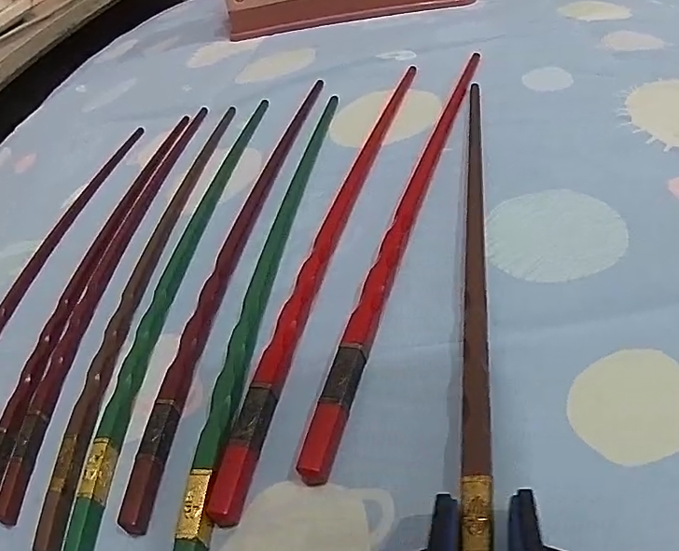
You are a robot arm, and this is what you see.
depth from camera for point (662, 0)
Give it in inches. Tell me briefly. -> Seen from the camera, point (662, 0) lies at a depth of 13.2 in.
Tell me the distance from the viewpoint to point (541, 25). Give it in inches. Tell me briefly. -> The distance from the camera to point (541, 25) is 12.5 in.
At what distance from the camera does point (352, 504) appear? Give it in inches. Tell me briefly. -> The z-distance from the camera to point (352, 504) is 5.2 in.
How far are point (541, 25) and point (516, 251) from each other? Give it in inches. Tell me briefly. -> A string stretched from point (541, 25) to point (516, 251) would measure 8.3 in.
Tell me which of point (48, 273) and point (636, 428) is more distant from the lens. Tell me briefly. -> Comparing how far point (48, 273) and point (636, 428) are from the camera, the farther is point (48, 273).
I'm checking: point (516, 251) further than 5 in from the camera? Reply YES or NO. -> YES
